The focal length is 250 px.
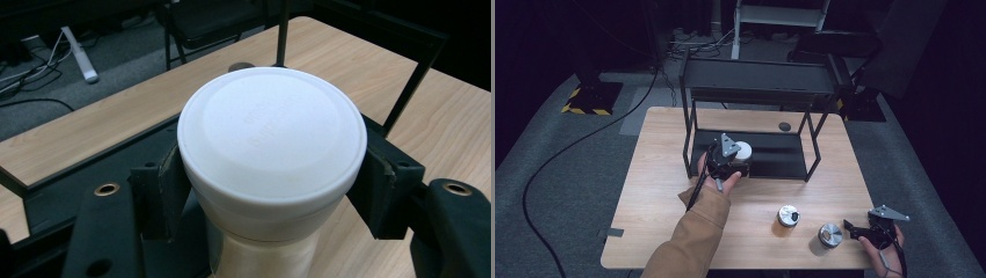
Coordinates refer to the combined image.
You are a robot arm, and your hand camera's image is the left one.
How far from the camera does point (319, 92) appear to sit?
8.9cm

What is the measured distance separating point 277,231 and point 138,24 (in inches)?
110.43

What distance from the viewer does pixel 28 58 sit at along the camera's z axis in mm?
2004

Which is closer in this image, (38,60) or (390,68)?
(390,68)

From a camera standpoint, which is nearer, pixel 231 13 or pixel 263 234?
pixel 263 234

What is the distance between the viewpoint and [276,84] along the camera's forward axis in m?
0.092

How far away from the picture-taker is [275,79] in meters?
0.094

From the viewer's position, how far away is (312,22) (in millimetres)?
533

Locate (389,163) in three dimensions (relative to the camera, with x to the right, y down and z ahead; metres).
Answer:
(0.044, 0.007, 0.076)

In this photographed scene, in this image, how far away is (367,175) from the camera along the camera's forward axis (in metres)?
0.084

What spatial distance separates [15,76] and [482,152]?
249.5 centimetres

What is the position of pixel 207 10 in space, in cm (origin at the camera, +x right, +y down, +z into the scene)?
(-17.3, -59.2, 115.3)

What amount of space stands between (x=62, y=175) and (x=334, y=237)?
0.279 metres

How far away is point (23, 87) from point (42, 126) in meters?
1.946

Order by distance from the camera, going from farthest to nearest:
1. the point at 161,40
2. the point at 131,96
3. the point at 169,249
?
the point at 161,40
the point at 131,96
the point at 169,249

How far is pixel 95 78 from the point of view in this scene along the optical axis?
5.812 ft

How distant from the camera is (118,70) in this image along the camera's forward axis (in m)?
1.864

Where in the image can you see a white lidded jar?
(273,152)
